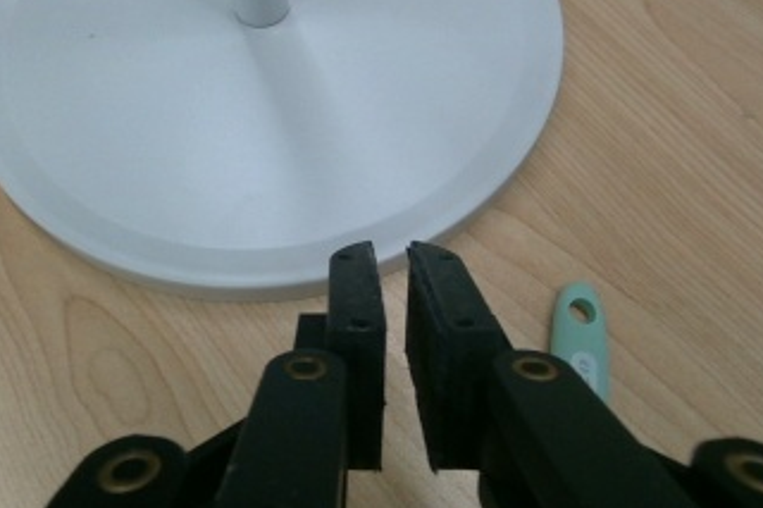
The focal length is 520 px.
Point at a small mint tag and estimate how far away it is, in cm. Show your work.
Location: (582, 330)
Endpoints: (549, 342), (606, 342)
Size in pixels = 606 − 549 = 57 px
Physical size ≈ 1.6 cm
Depth = focal length × physical size ÷ size in pixels = 520 × 1.6 ÷ 57 = 14.6 cm
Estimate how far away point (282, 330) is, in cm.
15.0
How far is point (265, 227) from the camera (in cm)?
15.2
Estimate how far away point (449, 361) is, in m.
0.07
